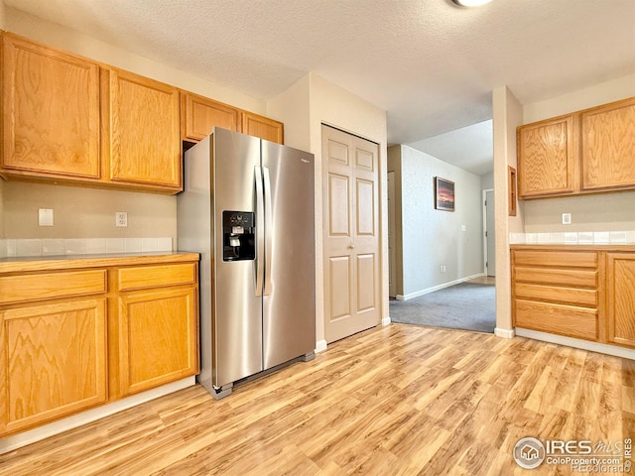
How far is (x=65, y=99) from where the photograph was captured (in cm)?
178

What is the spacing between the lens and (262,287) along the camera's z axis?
2111 mm

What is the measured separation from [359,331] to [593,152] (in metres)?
2.92

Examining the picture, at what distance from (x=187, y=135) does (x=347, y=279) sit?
6.51ft

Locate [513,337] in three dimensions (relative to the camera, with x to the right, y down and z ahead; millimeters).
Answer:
(2023, 1029, 2955)

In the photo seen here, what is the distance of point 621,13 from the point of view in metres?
1.96

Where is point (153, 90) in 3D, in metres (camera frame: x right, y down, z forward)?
(-1.21, -1.08, 2.11)

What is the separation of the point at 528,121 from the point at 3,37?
4581mm

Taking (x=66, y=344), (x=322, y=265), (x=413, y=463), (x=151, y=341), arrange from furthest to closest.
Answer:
(x=322, y=265) → (x=151, y=341) → (x=66, y=344) → (x=413, y=463)

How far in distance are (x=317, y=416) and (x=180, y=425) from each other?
31.2 inches

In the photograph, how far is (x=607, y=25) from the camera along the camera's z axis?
2.07 m

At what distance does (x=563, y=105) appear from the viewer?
3125 mm

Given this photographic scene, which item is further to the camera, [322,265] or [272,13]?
[322,265]

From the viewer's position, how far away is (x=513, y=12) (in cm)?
195

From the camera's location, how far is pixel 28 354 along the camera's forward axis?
4.86 ft

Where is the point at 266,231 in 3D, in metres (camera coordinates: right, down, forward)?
(-0.38, -0.05, 2.14)

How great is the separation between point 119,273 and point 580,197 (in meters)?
4.31

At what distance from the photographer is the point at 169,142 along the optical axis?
86.2 inches

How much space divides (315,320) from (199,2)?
2.46 m

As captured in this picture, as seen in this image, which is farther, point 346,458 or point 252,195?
point 252,195

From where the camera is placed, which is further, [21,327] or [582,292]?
[582,292]

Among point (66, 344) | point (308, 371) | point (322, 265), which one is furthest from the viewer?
point (322, 265)

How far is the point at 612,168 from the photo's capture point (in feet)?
8.84
